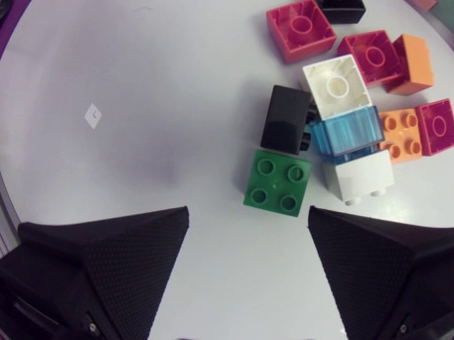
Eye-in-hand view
**Question:** 4 centimetres wide hole, the black brick seen at (288, 120) pass or not
True or false?
**Answer:** true

**Question:** dist the green brick seen at (278, 181) to the white brick seen at (360, 175)?
**Answer:** The vector from the green brick seen at (278, 181) to the white brick seen at (360, 175) has a length of 4.3 centimetres.

**Question:** Estimate the physical length of the black brick seen at (288, 120) from the picture.
**Answer:** Along its longest axis, the black brick seen at (288, 120) measures 3.1 centimetres.

